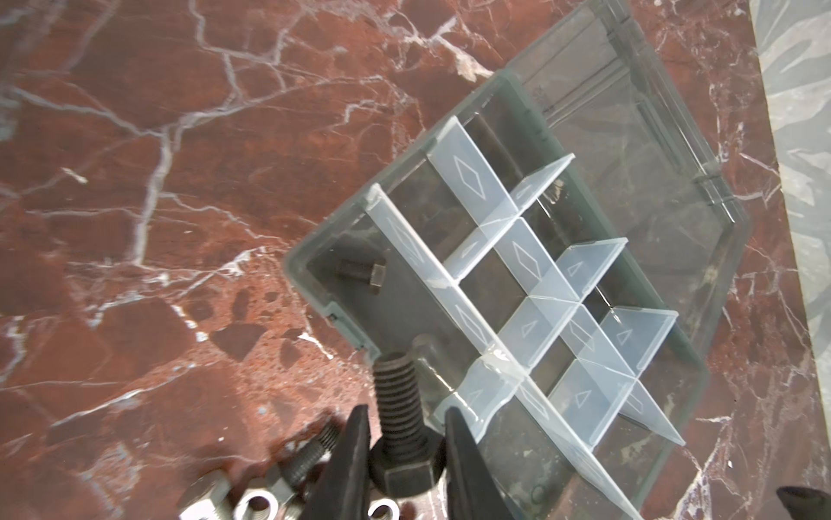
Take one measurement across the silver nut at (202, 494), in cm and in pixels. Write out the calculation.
Physical size ≈ 2.4 cm
Edge pixels: (183, 494), (227, 494)
Apparent size = 227 - 183 = 44 px
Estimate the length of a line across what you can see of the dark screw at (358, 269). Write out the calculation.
Physical size ≈ 3.3 cm
Edge pixels: (339, 260), (383, 281)
Apparent size = √((383 - 339)² + (281 - 260)²) = 49 px
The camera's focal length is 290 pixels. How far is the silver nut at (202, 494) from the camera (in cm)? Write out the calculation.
Depth = focal length · physical size / apparent size = 290 · 2.4 / 44 = 15.8 cm
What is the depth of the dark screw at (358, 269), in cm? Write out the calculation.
Depth = focal length · physical size / apparent size = 290 · 3.3 / 49 = 19.5 cm
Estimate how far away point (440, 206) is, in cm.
23.5
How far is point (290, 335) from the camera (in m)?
0.200
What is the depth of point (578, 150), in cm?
28.2
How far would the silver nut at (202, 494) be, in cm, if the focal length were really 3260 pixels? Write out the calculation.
Depth = focal length · physical size / apparent size = 3260 · 2.4 / 44 = 177.8 cm
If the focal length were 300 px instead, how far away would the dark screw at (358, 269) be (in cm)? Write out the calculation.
Depth = focal length · physical size / apparent size = 300 · 3.3 / 49 = 20.2 cm
